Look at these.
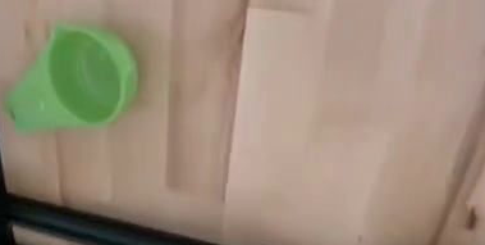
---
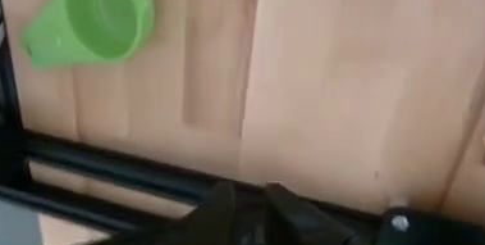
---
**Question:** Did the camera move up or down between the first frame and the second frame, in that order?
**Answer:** Down

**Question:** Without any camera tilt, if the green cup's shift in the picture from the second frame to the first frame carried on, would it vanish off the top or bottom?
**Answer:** Bottom

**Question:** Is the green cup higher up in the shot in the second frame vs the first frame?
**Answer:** Yes

